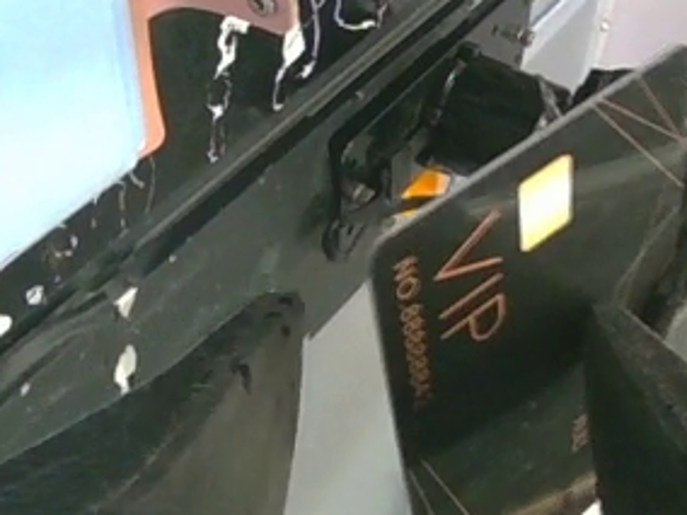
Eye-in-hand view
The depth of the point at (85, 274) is 350 mm.
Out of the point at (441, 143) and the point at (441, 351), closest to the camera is the point at (441, 351).
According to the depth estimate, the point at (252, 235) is 435 mm from the camera.
